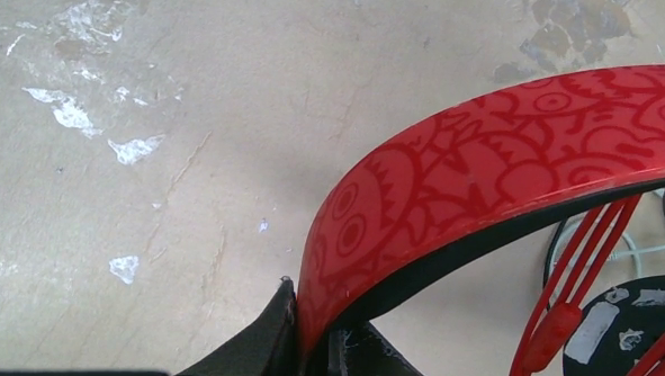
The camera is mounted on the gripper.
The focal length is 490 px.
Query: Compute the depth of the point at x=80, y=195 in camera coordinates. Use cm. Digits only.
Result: 28.0
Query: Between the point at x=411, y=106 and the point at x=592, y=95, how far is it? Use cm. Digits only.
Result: 23.2
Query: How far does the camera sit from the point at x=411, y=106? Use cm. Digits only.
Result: 31.7
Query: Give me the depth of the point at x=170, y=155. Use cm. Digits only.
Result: 28.8
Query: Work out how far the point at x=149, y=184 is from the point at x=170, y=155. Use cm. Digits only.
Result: 2.1
